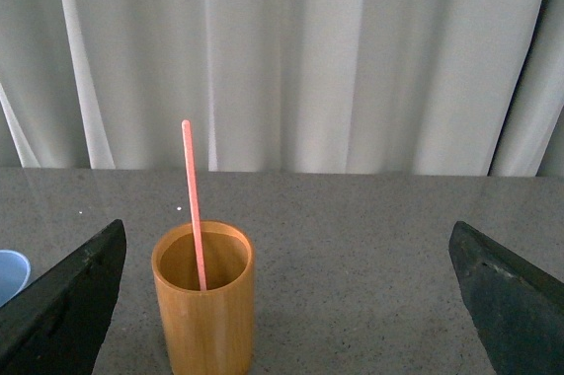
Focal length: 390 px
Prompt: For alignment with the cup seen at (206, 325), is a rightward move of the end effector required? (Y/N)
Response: N

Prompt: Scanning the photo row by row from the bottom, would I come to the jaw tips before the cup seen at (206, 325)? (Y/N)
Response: N

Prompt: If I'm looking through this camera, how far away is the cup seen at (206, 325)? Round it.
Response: 30cm

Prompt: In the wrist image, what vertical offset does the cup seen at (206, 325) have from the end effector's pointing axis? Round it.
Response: 20cm down

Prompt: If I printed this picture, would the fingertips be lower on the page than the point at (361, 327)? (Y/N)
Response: N

